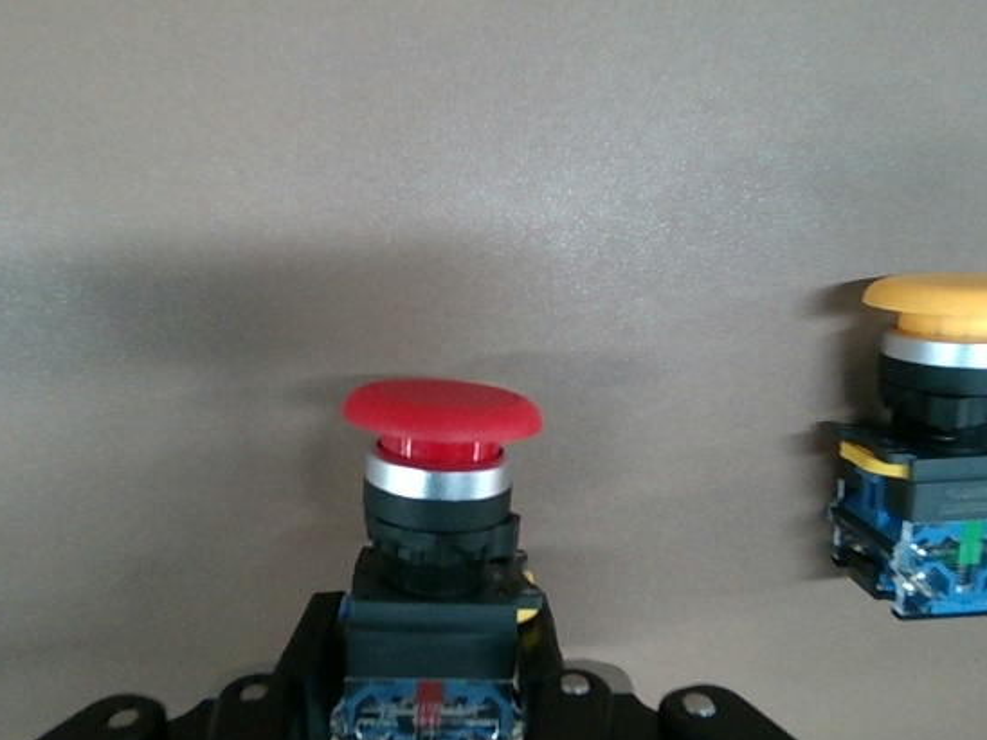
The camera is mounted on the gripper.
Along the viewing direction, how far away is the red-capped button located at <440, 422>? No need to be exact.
About 0.12 meters.
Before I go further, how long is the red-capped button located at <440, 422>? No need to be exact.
About 0.04 meters.
